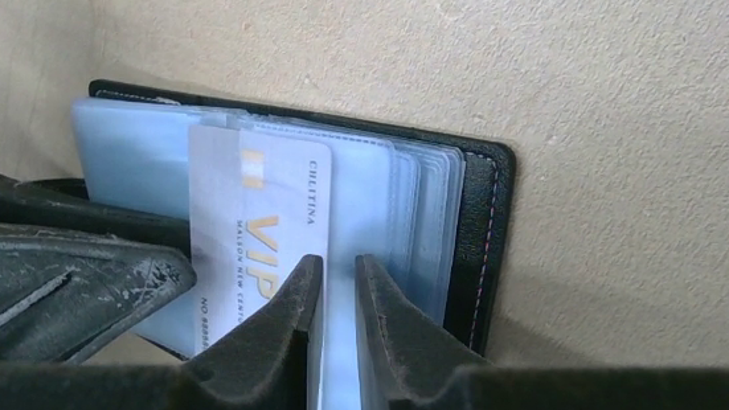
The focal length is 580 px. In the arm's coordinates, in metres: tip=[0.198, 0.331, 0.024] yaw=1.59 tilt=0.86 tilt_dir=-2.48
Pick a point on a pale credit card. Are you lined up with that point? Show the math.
Pale credit card: at (258, 172)
Where the gripper would land if it went straight down: (351, 260)
Error right in the image ≈ -0.032 m
Error up in the image ≈ 0.021 m
Image right, in the arm's axes = (cos(yaw), sin(yaw)) = (cos(1.59), sin(1.59)) = (-0.019, 1.000)
Image up, in the arm's axes = (-sin(yaw), cos(yaw)) = (-1.000, -0.019)
Move = error right × image right + error up × image up = -0.032 × (-0.019, 1.000) + 0.021 × (-1.000, -0.019) = (-0.020, -0.032) m
Goal = tip + move = (0.198, 0.331) + (-0.020, -0.032) = (0.178, 0.299) m
Distance to move = √((-0.020)² + (-0.032)²) = 0.038 m
Lined up (within 0.02 m)? 0.038 ≥ 0.02, so no
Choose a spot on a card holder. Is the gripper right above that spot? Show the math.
Card holder: at (492, 164)
Where the gripper would land if it went straight down: (351, 260)
Error right in the image ≈ 0.036 m
Error up in the image ≈ 0.029 m
Image right, in the arm's axes = (cos(yaw), sin(yaw)) = (cos(1.59), sin(1.59)) = (-0.019, 1.000)
Image up, in the arm's axes = (-sin(yaw), cos(yaw)) = (-1.000, -0.019)
Move = error right × image right + error up × image up = 0.036 × (-0.019, 1.000) + 0.029 × (-1.000, -0.019) = (-0.030, 0.035) m
Goal = tip + move = (0.198, 0.331) + (-0.030, 0.035) = (0.168, 0.366) m
Distance to move = √((-0.030)² + 0.035²) = 0.046 m
Lined up (within 0.02 m)? 0.046 ≥ 0.02, so no
